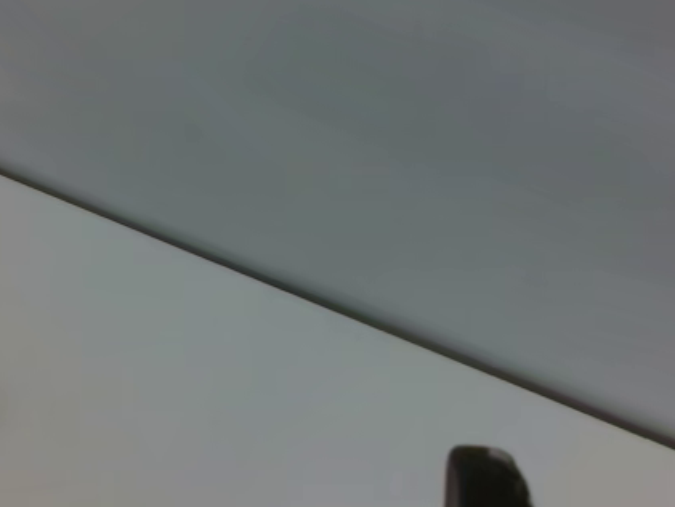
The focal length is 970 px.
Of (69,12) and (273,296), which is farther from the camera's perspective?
(273,296)

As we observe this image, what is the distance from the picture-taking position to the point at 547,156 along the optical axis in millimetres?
496

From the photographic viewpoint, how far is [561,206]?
0.522m

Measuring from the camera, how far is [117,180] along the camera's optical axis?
0.677 meters

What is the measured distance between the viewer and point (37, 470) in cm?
60.2

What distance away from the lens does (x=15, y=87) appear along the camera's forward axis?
635 mm

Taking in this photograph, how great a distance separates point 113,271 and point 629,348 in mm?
336

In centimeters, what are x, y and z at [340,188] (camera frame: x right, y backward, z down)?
(0.2, -58.5, -3.9)

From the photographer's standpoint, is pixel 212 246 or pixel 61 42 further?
pixel 212 246

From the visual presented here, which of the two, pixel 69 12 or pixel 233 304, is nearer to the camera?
pixel 69 12

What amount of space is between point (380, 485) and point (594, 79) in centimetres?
28.7

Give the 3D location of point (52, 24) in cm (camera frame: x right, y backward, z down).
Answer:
(-16.8, -56.8, -13.5)

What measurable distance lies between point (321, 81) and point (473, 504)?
1.396 feet

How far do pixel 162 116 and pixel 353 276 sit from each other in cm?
16.7

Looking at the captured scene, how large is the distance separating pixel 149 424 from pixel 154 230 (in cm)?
15.7

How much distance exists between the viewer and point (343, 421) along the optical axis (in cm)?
62.2

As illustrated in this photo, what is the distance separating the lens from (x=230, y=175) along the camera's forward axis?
2.033 ft

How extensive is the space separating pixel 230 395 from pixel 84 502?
11.1 cm

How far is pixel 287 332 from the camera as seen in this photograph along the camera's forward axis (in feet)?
2.117

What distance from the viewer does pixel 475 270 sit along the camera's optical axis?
0.598 metres

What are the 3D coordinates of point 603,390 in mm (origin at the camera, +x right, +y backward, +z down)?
(172, -648, 89)
